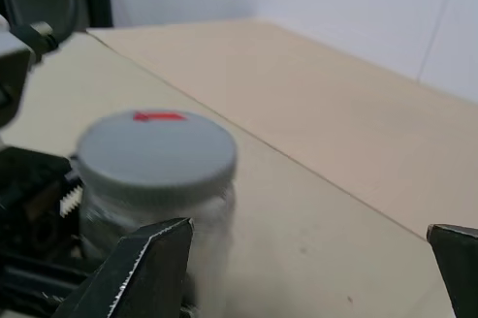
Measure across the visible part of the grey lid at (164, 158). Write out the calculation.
Real size: about 4.8 cm
Edge pixels: (78, 158), (236, 158)
Size in the image = 236 - 78 = 158 px
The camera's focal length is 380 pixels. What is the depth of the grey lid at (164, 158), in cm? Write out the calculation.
Depth = focal length * real size / size in the image = 380 * 4.8 / 158 = 11.5 cm
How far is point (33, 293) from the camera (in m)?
0.123
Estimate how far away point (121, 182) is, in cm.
11.0
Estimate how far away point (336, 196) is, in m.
0.347
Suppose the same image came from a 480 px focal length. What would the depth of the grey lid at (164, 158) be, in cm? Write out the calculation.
Depth = focal length * real size / size in the image = 480 * 4.8 / 158 = 14.6 cm
